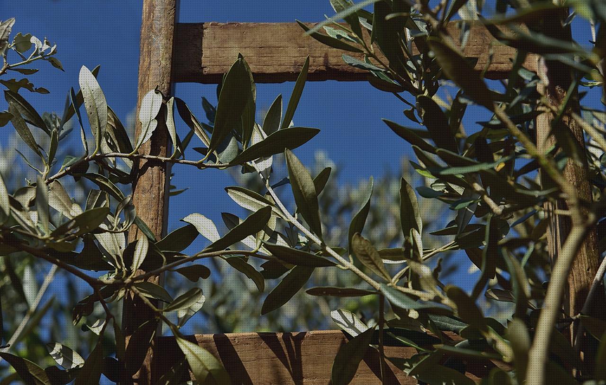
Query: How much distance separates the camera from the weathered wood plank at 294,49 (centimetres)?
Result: 69.5 centimetres.
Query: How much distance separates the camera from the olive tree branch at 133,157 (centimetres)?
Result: 60.9 centimetres.
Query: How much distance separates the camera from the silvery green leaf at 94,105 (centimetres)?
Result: 58.0 centimetres.
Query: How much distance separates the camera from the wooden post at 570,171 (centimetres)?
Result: 59.9 centimetres.
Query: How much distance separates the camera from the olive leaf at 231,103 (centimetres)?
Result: 56.3 centimetres.
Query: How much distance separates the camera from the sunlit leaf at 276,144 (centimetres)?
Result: 57.3 centimetres.
